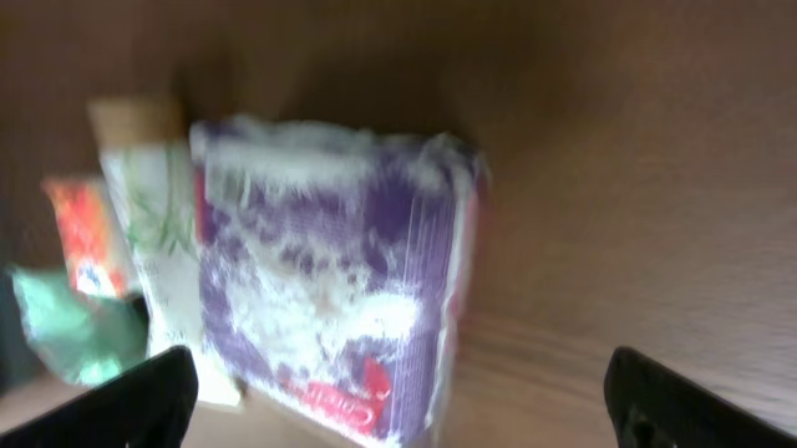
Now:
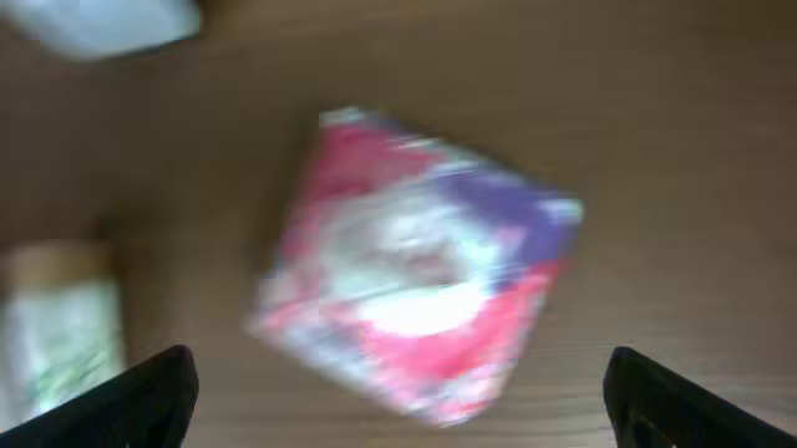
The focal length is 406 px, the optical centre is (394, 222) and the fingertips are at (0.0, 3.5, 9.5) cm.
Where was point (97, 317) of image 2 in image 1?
[169, 180]
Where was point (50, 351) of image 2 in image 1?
[132, 208]
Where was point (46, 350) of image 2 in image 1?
[129, 206]
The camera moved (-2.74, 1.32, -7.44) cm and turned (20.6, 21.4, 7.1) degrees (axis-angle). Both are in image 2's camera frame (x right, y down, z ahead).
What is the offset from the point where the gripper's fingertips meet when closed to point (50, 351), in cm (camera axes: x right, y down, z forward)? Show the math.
Same point in image 1: (132, 208)
Lens distortion: small
Without the rotation = (132, 208) rotated by (-20.6, -21.4, -7.1) degrees = (-204, 456)
Disparity in x = -204 - 50 = -254 px
Pixels from centre = -204 - 394 = -598 px
Depth = (focal length × move right - pixels from centre × move ahead) / disparity = (406 × (-2.74) - (-598) × (-7.44)) / (-254) = (-1112.44 - 4449.12) / (-254) = -5561.56 / (-254) = 21.9 cm
Right of the camera ≈ -18.9 cm
Down from the camera ≈ 7.1 cm
Offset = (right, down, depth) - fingertips = (-18.9, 7.1, 21.9) - (0.0, 3.5, 9.5) = (-18.9, 3.6, 12.4) cm
Between the fingers? no
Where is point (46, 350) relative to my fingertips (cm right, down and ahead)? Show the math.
Same point in image 1: (129, 206)
Lens distortion: small
Without the rotation = (129, 206) rotated by (-20.6, -21.4, -7.1) degrees = (-210, 454)
Disparity in x = -210 - 46 = -256 px
Pixels from centre = -210 - 394 = -604 px
Depth = (focal length × move right - pixels from centre × move ahead) / disparity = (406 × (-2.74) - (-604) × (-7.44)) / (-256) = (-1112.44 - 4493.76) / (-256) = -5606.2 / (-256) = 21.9 cm
Right of the camera ≈ -19.1 cm
Down from the camera ≈ 7.0 cm
Offset = (right, down, depth) - fingertips = (-19.1, 7.0, 21.9) - (0.0, 3.5, 9.5) = (-19.1, 3.5, 12.4) cm
Between the fingers? no
